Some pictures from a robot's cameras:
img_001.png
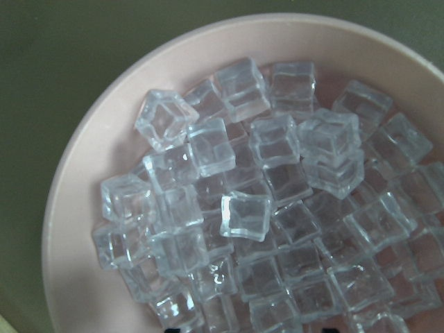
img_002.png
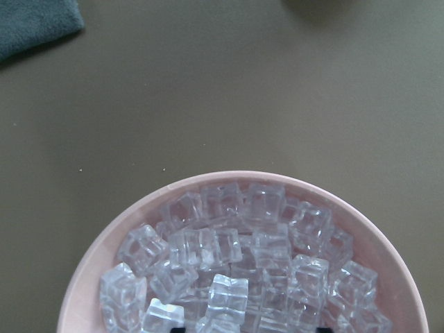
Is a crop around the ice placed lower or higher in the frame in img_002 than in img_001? lower
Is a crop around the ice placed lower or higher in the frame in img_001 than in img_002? higher
